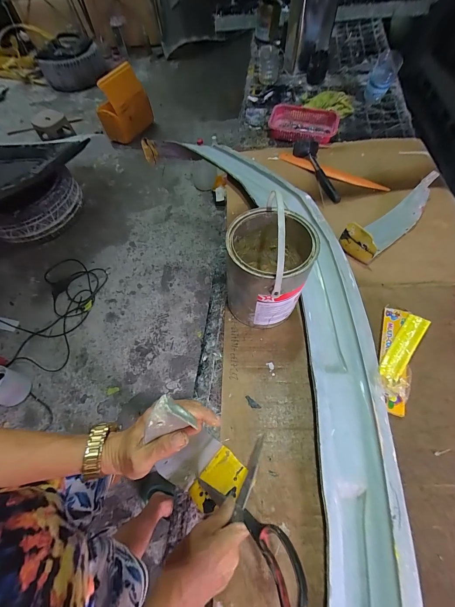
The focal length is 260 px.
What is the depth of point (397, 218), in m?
0.66
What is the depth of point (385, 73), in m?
0.91
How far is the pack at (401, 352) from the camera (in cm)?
52.2
